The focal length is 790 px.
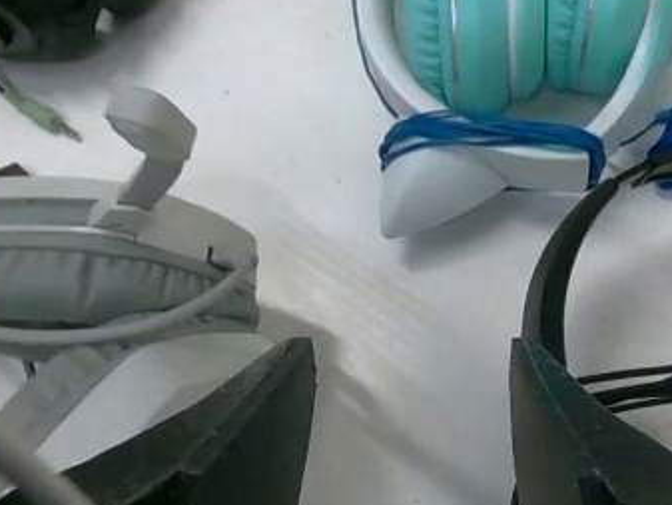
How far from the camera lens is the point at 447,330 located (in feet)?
0.98

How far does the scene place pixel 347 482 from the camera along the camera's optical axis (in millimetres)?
284

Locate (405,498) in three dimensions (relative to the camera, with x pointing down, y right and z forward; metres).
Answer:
(0.087, 0.025, 0.275)

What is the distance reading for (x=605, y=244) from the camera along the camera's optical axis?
30.0cm

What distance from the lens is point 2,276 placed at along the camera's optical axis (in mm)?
241

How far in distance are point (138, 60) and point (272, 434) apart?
0.32 metres

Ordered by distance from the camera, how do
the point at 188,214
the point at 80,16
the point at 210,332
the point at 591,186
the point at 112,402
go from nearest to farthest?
the point at 112,402
the point at 210,332
the point at 188,214
the point at 591,186
the point at 80,16

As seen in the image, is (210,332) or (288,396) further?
(210,332)

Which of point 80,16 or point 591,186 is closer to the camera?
point 591,186

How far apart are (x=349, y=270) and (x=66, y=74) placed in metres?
0.19

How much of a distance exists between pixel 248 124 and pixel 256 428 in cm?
27.5

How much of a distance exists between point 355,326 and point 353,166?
2.96 inches

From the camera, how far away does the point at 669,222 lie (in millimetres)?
297

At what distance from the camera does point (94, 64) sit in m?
0.41

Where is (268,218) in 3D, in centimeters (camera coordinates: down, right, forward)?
(-1.4, -2.8, 34.3)

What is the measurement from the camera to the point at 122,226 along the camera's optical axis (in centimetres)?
24.1

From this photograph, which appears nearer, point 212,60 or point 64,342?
point 64,342

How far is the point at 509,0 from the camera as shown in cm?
28.1

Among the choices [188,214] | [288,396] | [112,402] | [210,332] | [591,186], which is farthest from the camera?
[591,186]

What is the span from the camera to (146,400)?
0.699ft

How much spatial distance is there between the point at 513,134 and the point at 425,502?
134 mm

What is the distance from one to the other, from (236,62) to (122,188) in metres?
0.17

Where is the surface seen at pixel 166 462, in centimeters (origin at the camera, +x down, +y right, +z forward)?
(2.3, -1.9, 9.0)
